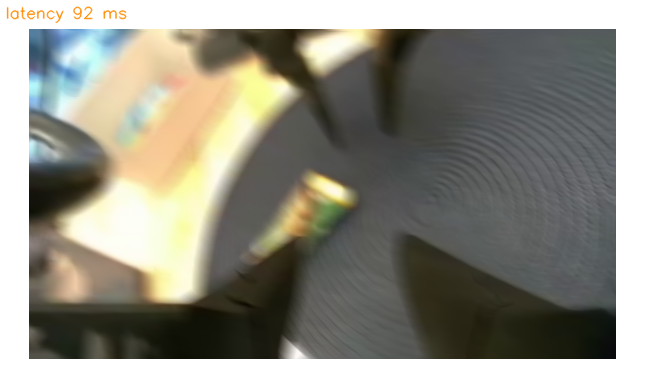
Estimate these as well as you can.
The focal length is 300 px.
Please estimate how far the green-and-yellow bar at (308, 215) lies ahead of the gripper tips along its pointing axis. 9.9 centimeters
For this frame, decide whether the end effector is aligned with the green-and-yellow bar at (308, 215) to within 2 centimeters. no
